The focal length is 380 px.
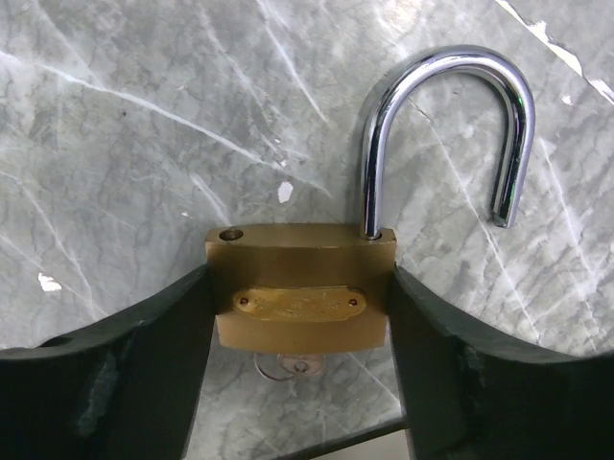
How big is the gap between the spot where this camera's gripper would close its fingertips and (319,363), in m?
0.047

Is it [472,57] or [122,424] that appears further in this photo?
[472,57]

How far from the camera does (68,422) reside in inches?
2.39

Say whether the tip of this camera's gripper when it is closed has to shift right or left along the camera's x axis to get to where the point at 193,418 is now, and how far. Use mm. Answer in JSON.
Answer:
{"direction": "left", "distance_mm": 32}

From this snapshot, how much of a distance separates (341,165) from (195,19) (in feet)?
0.205

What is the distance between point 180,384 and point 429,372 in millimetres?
67

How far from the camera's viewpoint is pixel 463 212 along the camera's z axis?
13.9 cm

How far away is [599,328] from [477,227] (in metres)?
0.083

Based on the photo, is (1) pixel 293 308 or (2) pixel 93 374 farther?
(1) pixel 293 308

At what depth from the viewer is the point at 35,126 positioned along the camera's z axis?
12.3 cm

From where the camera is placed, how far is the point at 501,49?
0.370ft

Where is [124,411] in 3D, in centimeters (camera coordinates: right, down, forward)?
(-3.8, 3.7, 7.5)

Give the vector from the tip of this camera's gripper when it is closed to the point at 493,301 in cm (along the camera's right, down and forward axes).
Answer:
(8.1, 1.3, 0.9)

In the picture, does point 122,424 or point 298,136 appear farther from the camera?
point 298,136

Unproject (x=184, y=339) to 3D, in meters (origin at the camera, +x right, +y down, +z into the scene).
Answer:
(-0.037, 0.032, 0.107)

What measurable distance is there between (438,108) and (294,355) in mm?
103

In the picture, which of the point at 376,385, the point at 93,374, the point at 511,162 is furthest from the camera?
the point at 376,385

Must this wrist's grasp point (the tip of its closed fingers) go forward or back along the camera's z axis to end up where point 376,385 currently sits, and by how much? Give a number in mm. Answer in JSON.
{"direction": "forward", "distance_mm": 34}

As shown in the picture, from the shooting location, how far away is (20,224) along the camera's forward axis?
140 millimetres

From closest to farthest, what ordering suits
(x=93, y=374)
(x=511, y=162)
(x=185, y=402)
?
(x=93, y=374) < (x=185, y=402) < (x=511, y=162)

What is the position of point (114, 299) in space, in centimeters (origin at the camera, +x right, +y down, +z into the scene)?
(-8.4, 3.0, 15.8)

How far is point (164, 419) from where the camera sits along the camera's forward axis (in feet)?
0.308

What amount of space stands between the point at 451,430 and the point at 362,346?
73 millimetres

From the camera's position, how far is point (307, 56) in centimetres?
11.4

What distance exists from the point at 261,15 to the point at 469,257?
0.113m

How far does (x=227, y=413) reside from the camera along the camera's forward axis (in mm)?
193

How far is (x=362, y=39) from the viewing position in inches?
4.39
